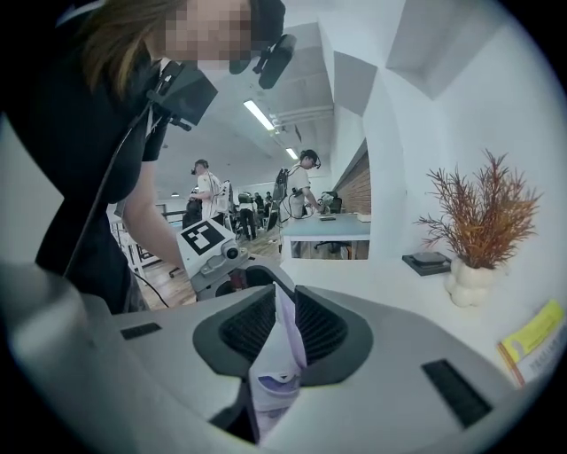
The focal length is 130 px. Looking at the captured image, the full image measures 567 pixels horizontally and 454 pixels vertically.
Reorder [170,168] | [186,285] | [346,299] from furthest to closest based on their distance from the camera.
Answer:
[170,168], [186,285], [346,299]

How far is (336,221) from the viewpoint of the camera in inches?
50.70

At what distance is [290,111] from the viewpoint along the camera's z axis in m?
2.403

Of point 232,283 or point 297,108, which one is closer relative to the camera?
point 232,283

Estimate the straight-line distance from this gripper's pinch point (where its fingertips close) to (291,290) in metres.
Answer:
0.082

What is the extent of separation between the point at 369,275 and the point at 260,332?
33.6 centimetres

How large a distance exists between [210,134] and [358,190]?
411.6 cm

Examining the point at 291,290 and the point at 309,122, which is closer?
the point at 291,290

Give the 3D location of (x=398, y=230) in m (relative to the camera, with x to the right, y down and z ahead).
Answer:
(0.405, 0.024, 0.401)

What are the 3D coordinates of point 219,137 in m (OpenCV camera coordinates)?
(-2.043, -2.619, 3.443)

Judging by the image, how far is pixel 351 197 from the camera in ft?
7.330

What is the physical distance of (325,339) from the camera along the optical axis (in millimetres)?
67

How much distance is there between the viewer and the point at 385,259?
37.2 centimetres

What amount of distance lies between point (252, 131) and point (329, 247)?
372.8 cm

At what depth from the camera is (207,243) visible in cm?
18.5

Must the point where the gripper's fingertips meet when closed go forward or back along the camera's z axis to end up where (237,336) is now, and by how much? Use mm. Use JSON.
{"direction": "back", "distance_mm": 44}

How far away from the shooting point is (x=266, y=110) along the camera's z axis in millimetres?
2465

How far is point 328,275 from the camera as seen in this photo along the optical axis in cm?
33.6

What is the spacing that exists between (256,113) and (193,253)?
3.154 meters

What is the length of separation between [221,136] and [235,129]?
1.823 ft

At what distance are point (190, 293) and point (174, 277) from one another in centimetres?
73.5

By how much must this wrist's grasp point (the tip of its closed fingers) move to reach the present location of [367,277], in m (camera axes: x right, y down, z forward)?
(0.214, 0.086, 0.191)

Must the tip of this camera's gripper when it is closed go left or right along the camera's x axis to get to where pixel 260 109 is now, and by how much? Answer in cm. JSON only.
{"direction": "left", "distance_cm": 51.3}

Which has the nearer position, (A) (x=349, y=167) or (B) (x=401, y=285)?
(B) (x=401, y=285)

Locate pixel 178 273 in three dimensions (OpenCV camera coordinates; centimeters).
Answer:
(-192.7, 90.0, 194.0)

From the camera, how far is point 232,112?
2.456 meters

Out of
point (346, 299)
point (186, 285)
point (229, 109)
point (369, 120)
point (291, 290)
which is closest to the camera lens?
point (346, 299)
